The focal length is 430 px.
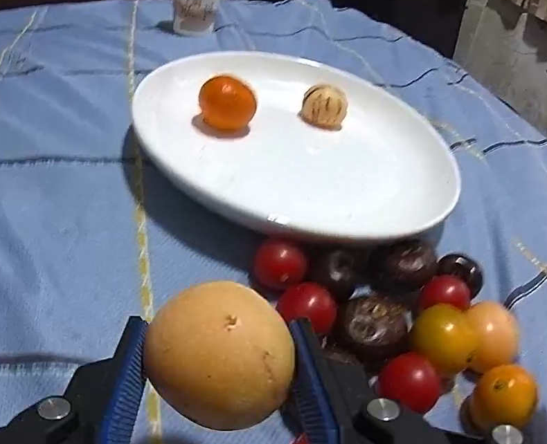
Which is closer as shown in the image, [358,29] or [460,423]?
[460,423]

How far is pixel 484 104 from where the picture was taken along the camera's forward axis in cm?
51.1

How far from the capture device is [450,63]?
61.0 cm

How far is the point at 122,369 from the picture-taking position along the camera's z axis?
0.090m

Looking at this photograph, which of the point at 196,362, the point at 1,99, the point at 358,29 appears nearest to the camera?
the point at 196,362

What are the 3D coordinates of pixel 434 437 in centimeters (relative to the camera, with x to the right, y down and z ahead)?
(3.2, 4.1, 7.1)

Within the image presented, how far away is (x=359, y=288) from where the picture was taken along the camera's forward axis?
0.245m

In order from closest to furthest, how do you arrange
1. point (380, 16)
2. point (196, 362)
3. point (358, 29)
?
point (196, 362) → point (358, 29) → point (380, 16)

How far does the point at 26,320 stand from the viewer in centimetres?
17.9

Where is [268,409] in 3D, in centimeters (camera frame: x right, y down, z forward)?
(0.0, 4.6, 9.8)

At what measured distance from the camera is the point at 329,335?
0.204 m

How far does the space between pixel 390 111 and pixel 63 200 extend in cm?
29.7

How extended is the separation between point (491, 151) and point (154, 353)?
1.432 feet

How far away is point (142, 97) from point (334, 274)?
0.185 meters

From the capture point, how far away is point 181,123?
1.046ft

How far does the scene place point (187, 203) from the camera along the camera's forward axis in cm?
27.0

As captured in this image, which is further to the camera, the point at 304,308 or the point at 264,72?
the point at 264,72

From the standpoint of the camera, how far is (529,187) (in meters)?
0.388

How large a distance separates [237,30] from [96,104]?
281 mm

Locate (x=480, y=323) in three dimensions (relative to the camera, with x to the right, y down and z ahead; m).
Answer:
(0.115, 0.055, 0.211)

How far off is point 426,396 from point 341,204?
152 mm

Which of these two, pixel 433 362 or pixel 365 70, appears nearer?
pixel 433 362

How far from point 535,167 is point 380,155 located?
22.4 cm
